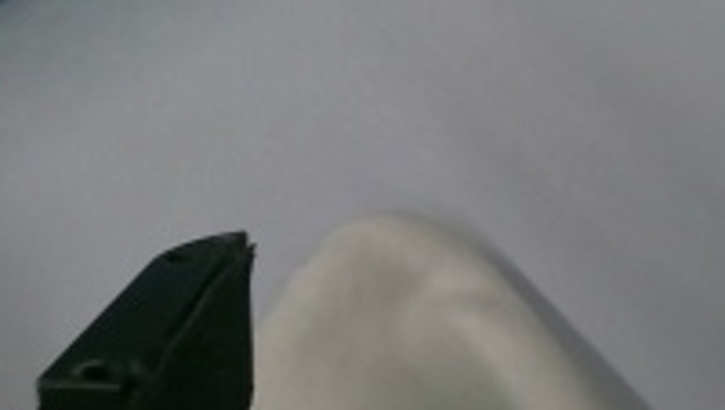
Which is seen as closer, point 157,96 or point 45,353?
point 45,353

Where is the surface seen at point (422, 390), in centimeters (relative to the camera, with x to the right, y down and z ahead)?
(1.2, 3.7, 15.8)

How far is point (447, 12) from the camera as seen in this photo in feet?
0.678

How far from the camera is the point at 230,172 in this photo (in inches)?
7.70

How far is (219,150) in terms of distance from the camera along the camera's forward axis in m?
0.200

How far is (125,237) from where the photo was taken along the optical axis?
19.3 centimetres

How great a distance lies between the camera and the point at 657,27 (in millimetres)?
190

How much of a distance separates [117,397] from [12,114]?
0.177 metres

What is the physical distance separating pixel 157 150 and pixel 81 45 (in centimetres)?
4.8

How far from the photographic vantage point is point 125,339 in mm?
74

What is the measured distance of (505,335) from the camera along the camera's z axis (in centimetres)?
15.9

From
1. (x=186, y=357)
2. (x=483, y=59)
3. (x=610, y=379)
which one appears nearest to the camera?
(x=186, y=357)

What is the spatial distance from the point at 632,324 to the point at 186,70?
0.132 meters

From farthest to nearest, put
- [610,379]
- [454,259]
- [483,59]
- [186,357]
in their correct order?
[483,59]
[454,259]
[610,379]
[186,357]

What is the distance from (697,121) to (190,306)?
136mm

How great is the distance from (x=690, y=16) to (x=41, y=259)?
0.553 ft

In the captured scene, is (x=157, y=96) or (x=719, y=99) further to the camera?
(x=157, y=96)

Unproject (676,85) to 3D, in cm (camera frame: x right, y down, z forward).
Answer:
(7.4, -2.8, 18.1)

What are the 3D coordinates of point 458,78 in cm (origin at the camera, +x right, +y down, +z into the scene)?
(2.4, -3.1, 19.5)

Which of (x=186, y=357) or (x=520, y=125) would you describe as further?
(x=520, y=125)

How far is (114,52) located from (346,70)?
6.8cm

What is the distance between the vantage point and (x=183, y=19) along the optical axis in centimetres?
22.6

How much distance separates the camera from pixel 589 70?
18.8cm
